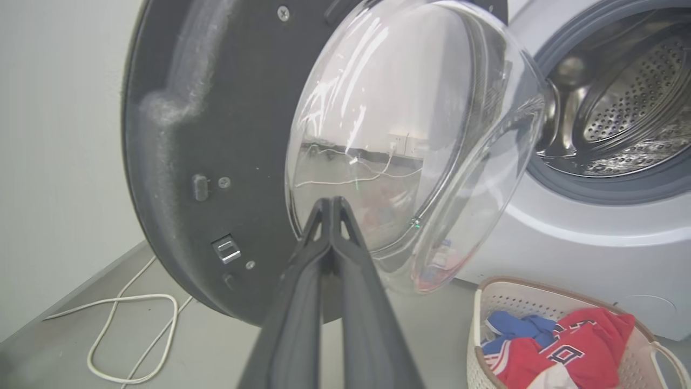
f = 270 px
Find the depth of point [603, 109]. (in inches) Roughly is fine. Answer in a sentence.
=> Point [603, 109] sits 27 in from the camera.
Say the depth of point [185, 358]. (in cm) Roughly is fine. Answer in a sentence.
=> Seen from the camera, point [185, 358] lies at a depth of 58 cm.
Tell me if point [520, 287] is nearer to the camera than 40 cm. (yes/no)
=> no
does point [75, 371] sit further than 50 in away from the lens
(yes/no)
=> no
